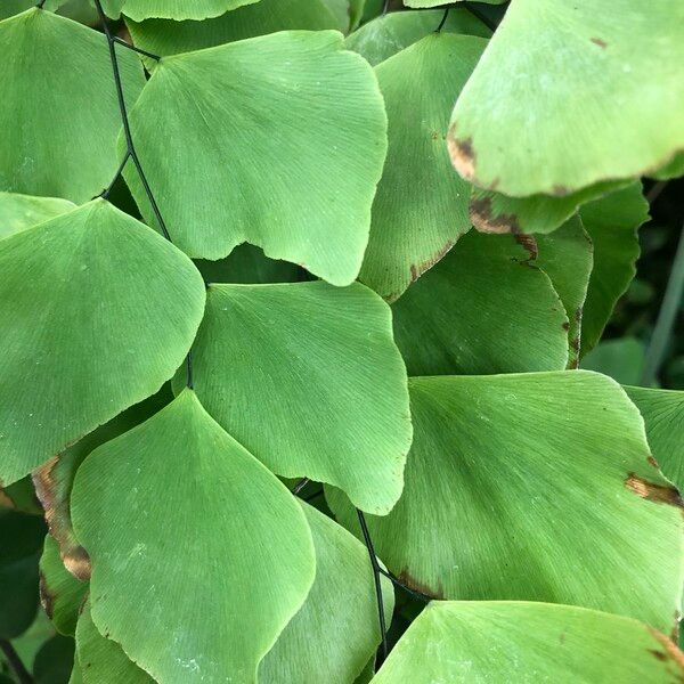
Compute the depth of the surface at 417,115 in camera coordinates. Approx. 23.9 cm
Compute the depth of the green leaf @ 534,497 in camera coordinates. Approx. 23.2 cm
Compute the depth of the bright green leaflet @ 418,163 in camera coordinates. Approx. 23.7 cm
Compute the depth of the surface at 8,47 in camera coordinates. Approx. 24.8 cm
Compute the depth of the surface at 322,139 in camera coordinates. Approx. 23.0 cm
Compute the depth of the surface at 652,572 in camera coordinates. Approx. 22.5 cm
